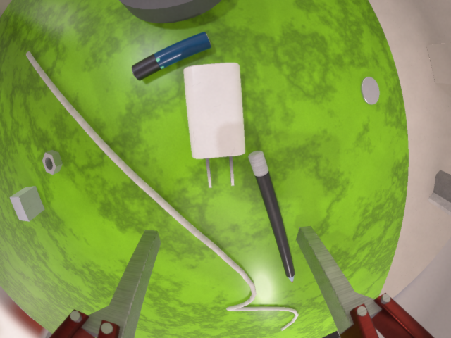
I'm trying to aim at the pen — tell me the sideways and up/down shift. 2.8 centimeters right and 0.6 centimeters up should do it.
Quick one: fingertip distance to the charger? Around 6.7 centimeters, I'd say.
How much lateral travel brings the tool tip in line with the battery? Estimate: 3.0 centimeters left.
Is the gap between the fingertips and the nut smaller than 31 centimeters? Yes.
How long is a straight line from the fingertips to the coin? The fingertips are 14.0 centimeters from the coin.
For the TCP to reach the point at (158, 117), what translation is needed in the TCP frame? Go 4.0 centimeters left, 6.3 centimeters up and 2.9 centimeters forward.
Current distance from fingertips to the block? Estimated at 18.0 centimeters.
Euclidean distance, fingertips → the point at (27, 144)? That's about 18.9 centimeters.
